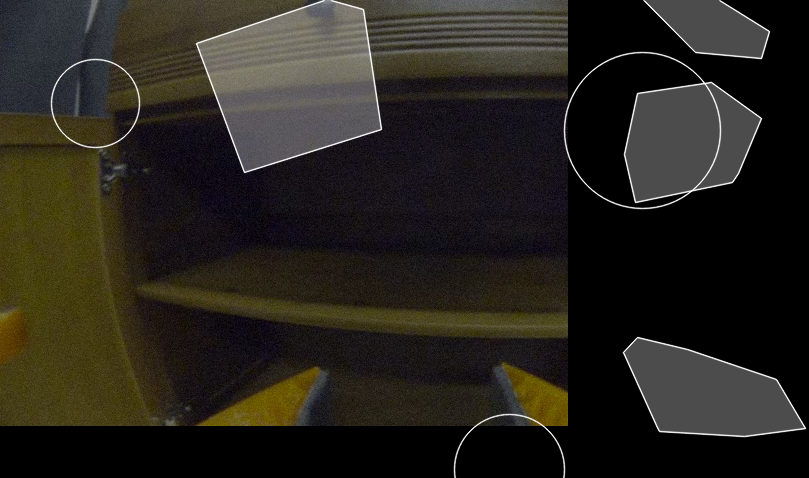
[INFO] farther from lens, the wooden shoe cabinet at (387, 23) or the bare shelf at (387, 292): the bare shelf
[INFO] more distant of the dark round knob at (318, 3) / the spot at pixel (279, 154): the spot at pixel (279, 154)
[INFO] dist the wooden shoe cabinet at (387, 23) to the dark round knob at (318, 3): 0.07 metres
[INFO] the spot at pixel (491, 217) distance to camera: 0.63 metres
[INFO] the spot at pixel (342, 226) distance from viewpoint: 0.74 metres
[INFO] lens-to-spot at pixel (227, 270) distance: 0.57 metres
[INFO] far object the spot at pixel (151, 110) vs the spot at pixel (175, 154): the spot at pixel (175, 154)
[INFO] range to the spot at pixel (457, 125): 0.63 metres
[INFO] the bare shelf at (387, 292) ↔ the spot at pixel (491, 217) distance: 0.32 metres
